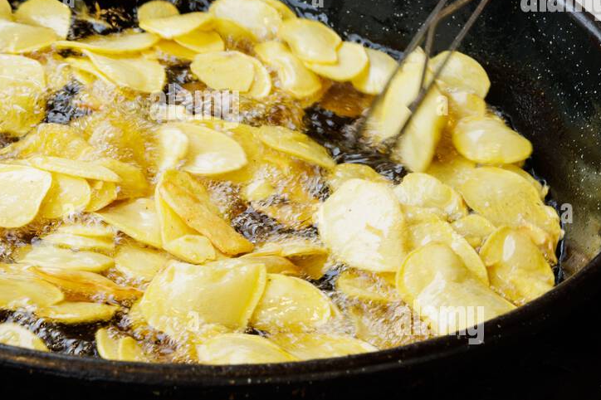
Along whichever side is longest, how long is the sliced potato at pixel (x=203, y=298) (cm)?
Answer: ~6.2 cm
